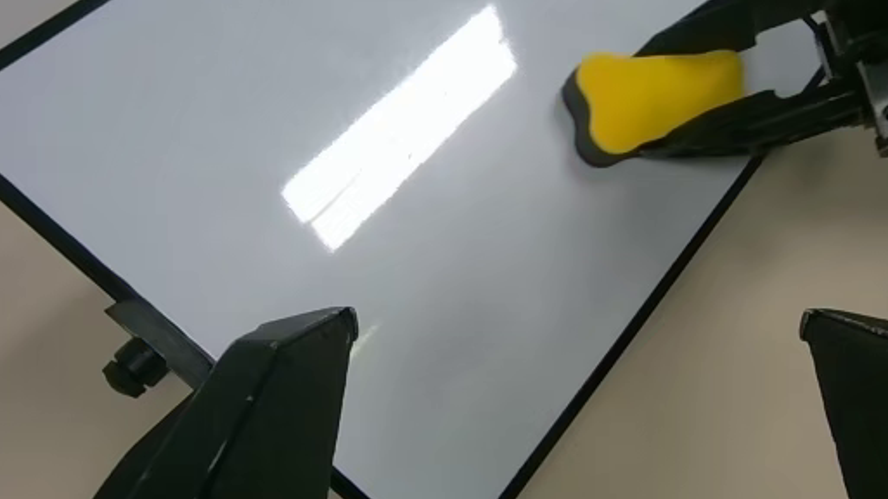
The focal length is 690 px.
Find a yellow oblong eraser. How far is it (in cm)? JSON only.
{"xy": [624, 101], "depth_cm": 23.2}
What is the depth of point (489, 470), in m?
0.208
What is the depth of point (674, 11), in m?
0.270
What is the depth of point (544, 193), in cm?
23.1
